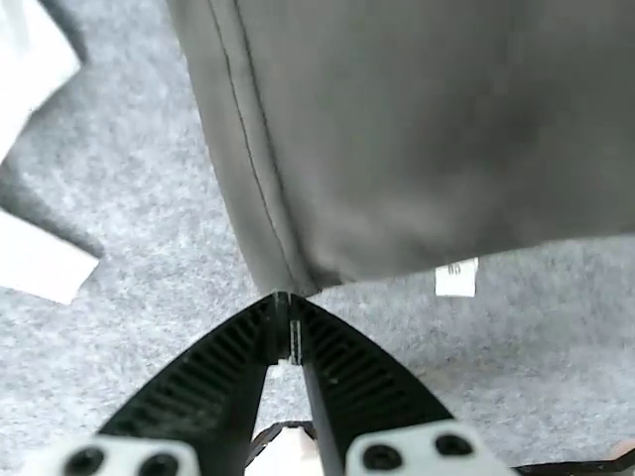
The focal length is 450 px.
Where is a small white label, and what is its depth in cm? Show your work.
Pixel: (455, 278)
Opposite edges: (435, 277), (475, 277)
Apparent size = 475 − 435 = 40 px
True size ≈ 1.7 cm
Depth = focal length × true size ÷ apparent size = 450 × 1.7 ÷ 40 = 19.1 cm
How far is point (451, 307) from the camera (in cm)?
19.6
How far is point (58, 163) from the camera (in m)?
0.15
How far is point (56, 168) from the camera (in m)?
0.15
